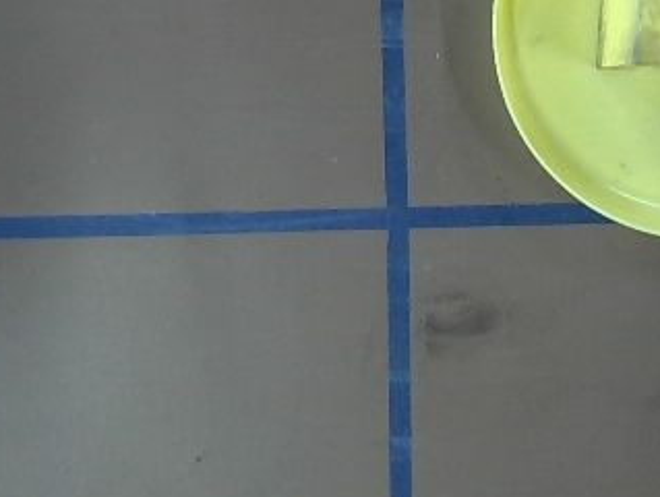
Along the viewing direction, how far away is the point at <580, 371>? Use a full sentence.
Answer: The point at <580, 371> sits 437 millimeters from the camera.
How far away from the viewer does the point at <129, 48> sit? Use a full sentence.
Answer: Seen from the camera, the point at <129, 48> lies at a depth of 419 millimeters.
Tell me how far into the scene the point at <278, 415> sits, measured from the camera. Use a full sentence.
Answer: The range from the camera to the point at <278, 415> is 443 millimeters.
I'd like the distance from the camera to the point at <350, 493>. Use a full sentence.
Answer: The point at <350, 493> lies at roughly 448 millimeters from the camera.
Report the depth value at the point at <218, 390>. Use a full sentence.
Answer: From the look of it, the point at <218, 390> is 442 millimeters from the camera.
From the point at <278, 415>, how far is the point at <218, 390>? Use a full sentence.
Answer: The 3D distance between the point at <278, 415> and the point at <218, 390> comes to 30 millimeters.
Report the depth value at the point at <503, 421>. Use a full sentence.
Answer: The distance between the lens and the point at <503, 421> is 441 millimeters.
